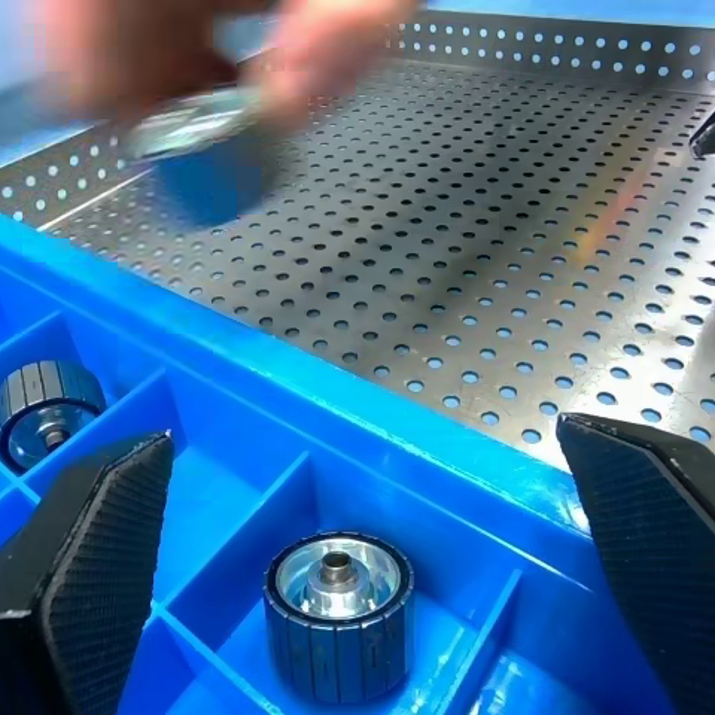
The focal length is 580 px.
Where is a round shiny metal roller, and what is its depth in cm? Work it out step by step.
Pixel: (340, 589)
Edges: (267, 617), (411, 617)
Size in the image = 411 - 267 = 144 px
Actual size ~ 3.3 cm
Distance from the camera = focal length * actual size / size in the image = 580 * 3.3 / 144 = 13.3 cm
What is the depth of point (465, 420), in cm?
21.6
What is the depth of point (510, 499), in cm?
11.4
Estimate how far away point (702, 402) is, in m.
0.21
